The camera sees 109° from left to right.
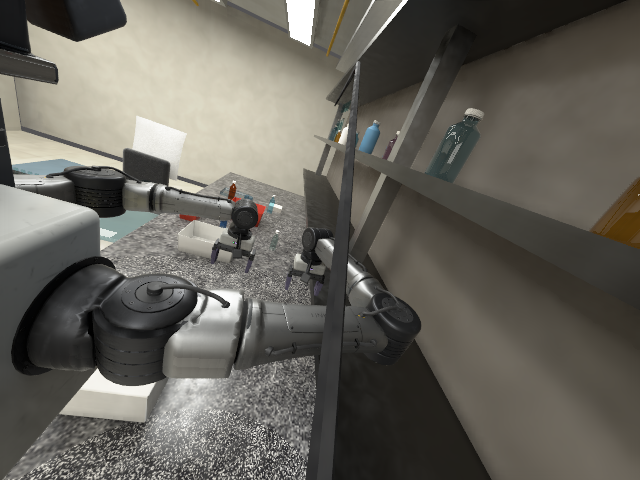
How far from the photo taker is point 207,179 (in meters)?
5.404

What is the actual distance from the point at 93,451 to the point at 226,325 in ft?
2.648

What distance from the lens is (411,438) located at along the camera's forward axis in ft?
1.640

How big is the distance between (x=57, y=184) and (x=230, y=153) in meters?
5.319

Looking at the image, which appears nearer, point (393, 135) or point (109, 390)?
point (109, 390)

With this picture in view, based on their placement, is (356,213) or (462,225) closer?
(462,225)

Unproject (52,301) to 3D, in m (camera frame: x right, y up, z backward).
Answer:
(-0.261, -0.060, -0.225)

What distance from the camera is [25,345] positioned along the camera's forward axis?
0.723ft

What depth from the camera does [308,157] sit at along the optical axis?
211.23 inches

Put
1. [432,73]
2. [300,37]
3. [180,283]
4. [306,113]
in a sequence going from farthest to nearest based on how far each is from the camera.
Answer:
[306,113], [300,37], [432,73], [180,283]

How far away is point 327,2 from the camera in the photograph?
284.1 centimetres

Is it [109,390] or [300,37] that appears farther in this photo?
[300,37]

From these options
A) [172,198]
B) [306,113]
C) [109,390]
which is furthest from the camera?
[306,113]

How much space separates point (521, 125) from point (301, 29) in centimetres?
403.9

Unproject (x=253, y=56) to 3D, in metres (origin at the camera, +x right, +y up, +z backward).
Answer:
(-1.293, 3.569, -4.488)

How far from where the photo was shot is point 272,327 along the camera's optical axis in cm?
30.9

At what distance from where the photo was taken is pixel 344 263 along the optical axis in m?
0.314

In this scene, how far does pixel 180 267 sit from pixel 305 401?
1037 millimetres

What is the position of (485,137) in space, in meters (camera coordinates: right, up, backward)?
(0.546, 0.338, -0.761)

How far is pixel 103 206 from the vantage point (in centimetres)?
50.8

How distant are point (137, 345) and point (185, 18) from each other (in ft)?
20.117

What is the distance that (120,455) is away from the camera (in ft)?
2.156

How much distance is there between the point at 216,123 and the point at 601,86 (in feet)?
18.625
